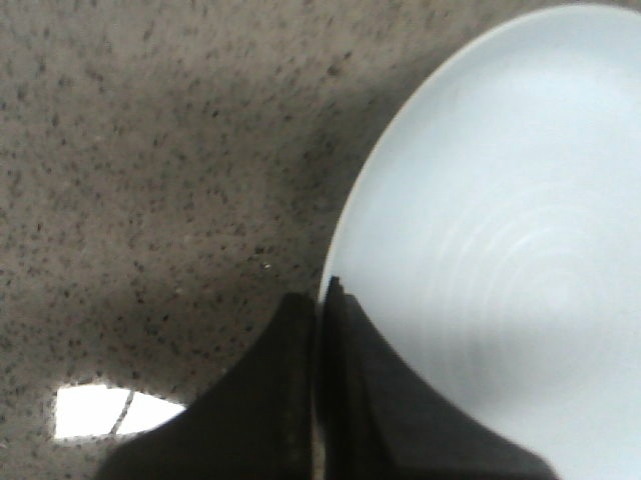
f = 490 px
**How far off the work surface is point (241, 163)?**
0.0 centimeters

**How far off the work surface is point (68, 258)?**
0.0 centimeters

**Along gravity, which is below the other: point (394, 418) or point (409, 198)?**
point (409, 198)

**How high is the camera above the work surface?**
16.9 centimeters

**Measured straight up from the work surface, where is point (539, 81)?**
2.2 centimeters

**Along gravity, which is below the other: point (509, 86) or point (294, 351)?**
point (509, 86)

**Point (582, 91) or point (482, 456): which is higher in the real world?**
point (482, 456)

